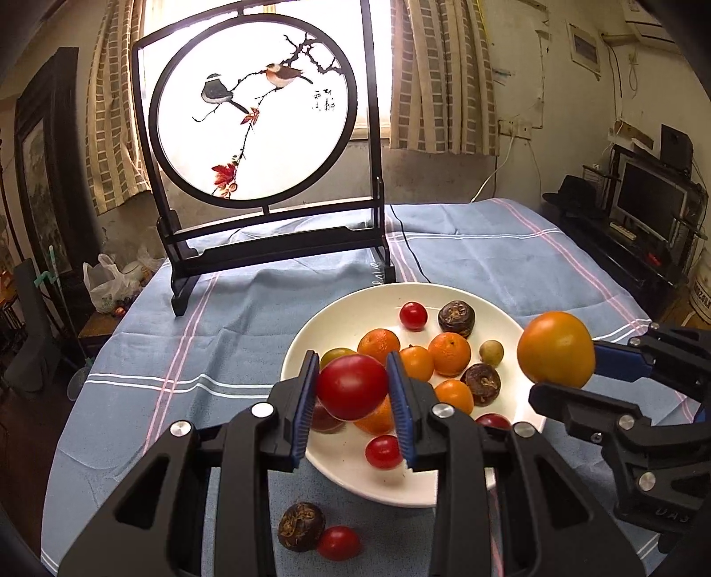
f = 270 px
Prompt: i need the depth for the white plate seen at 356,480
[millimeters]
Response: Its depth is about 163 millimeters.

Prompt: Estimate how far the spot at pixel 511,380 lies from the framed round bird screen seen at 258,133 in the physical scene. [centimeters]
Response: About 43.1 centimeters.

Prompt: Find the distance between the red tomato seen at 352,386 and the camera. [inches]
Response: That's 4.0 inches.

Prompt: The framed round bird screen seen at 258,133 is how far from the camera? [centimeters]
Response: Its depth is about 31.3 centimeters.

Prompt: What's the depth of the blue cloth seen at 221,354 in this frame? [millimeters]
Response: 292 millimeters from the camera.

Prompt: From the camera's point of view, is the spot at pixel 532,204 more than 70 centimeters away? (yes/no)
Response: yes

